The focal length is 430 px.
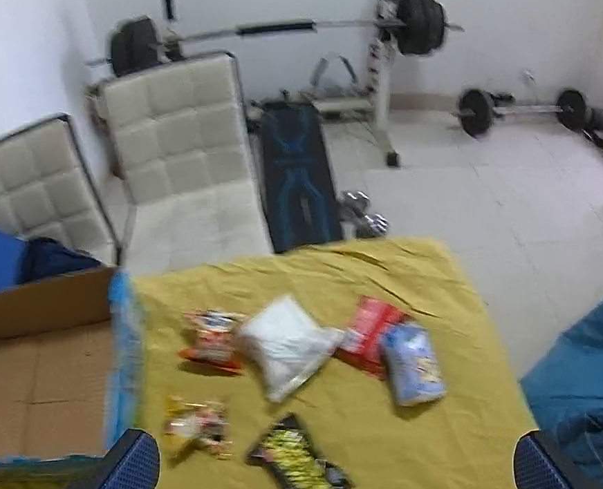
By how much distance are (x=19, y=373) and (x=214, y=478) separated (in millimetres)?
370

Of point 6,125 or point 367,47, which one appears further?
point 367,47

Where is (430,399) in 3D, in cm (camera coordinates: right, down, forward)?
(16.1, 19.2, 49.1)

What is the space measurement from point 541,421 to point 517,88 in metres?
2.391

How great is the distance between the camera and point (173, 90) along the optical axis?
3.728 ft

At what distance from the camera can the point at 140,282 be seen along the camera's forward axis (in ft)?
2.126

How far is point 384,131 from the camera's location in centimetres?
223.0

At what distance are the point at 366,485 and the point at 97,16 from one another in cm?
238.6

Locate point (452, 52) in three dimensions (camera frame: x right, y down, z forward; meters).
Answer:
(0.851, -1.169, 2.226)

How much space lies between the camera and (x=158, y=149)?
4.029 feet

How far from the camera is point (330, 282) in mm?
638

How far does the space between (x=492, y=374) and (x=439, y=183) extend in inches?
64.03

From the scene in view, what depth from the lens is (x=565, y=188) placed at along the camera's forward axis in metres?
1.991

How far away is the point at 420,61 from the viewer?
2.266 m

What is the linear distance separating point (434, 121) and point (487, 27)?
695mm

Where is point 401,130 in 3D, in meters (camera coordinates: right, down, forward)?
(0.560, -0.668, 2.355)

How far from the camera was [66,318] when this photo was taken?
58.8 centimetres

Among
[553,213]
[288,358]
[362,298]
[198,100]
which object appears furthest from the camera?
[553,213]

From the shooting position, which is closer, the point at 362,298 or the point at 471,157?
the point at 362,298

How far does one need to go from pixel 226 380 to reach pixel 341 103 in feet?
6.749

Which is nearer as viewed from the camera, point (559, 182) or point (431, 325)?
point (431, 325)

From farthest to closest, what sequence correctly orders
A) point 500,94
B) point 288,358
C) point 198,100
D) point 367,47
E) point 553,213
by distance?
point 500,94, point 367,47, point 553,213, point 198,100, point 288,358

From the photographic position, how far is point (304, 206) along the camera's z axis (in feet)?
5.591
